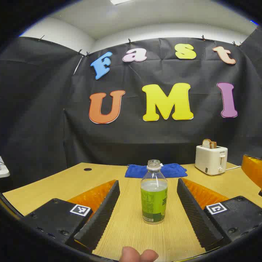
Input: Please compute the straight-line distance between the spot at pixel <209, 187> and the table at <59, 186>.
Options: 65 centimeters | 31 centimeters
Output: 65 centimeters
Input: What's the distance between the spot at pixel <89, 88> and the spot at pixel <144, 85>?
Options: 47 centimeters | 31 centimeters | 70 centimeters
Output: 47 centimeters
Input: From where this photo was taken, how far away is the spot at pixel <89, 88>?
Options: 86 centimeters | 42 centimeters
Output: 86 centimeters
Input: For this image, determine the depth of the spot at pixel <116, 124>.
Options: 123 centimeters | 76 centimeters
Output: 76 centimeters
